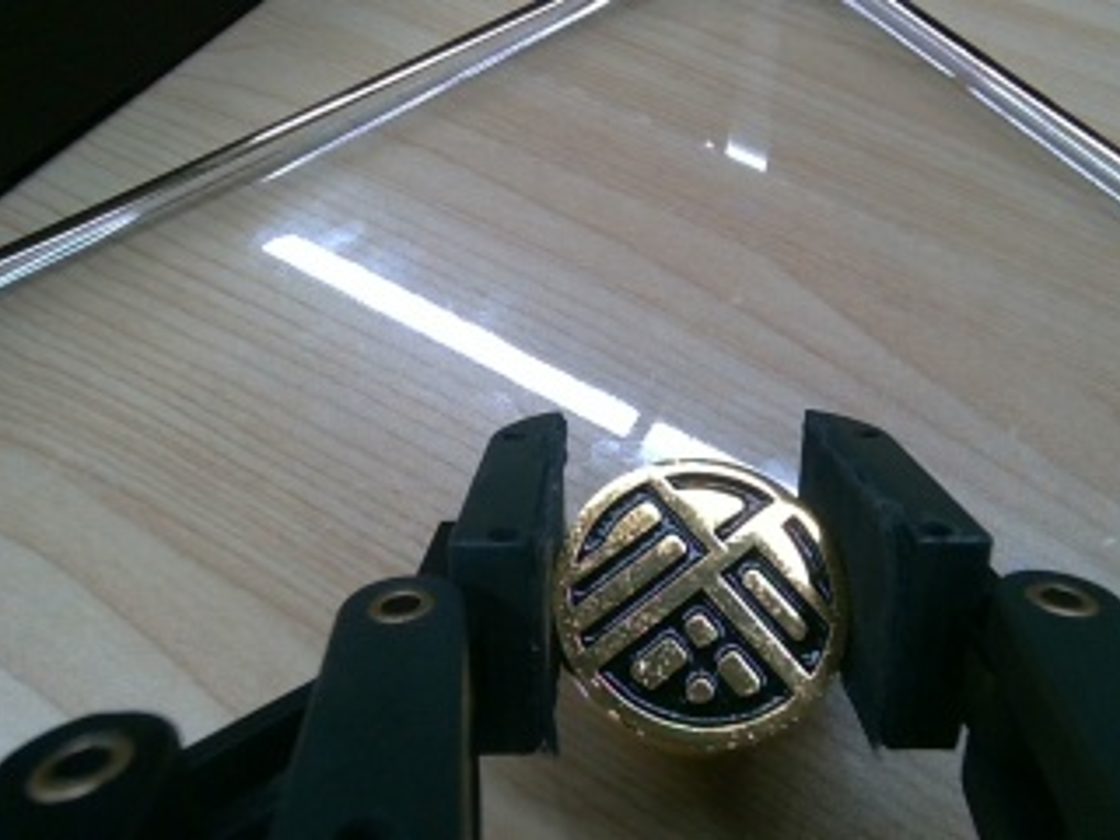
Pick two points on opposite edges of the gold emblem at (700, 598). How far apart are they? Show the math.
True size: about 2.9 cm
Edges: (700, 463), (700, 750)
Size in pixels = 750 - 463 = 287 px
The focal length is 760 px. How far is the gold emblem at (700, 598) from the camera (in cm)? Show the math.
Depth = focal length * true size / size in pixels = 760 * 2.9 / 287 = 7.7 cm
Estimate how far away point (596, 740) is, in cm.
10.4
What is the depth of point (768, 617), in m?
0.077
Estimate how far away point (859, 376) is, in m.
0.132
